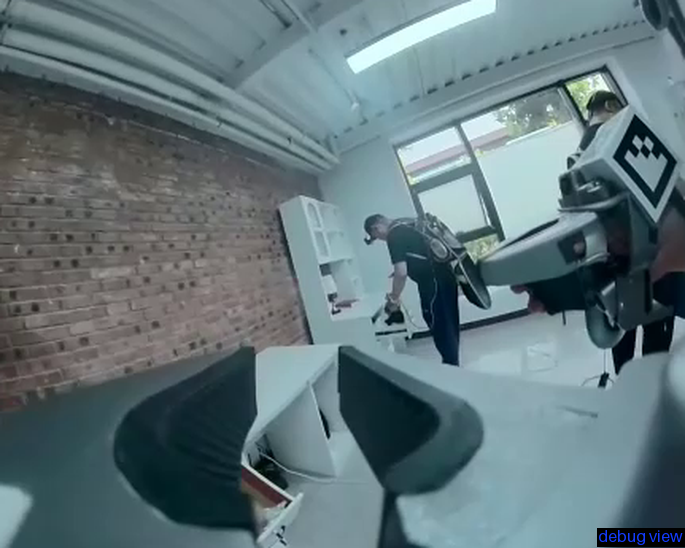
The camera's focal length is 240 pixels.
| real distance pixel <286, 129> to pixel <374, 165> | 1.47 metres |
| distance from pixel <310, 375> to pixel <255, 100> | 2.24 metres |
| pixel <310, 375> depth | 1.15 metres |
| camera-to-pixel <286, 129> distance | 1.82 metres |
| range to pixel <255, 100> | 1.72 metres |
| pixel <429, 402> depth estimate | 0.06 metres |
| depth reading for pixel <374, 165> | 2.97 metres |
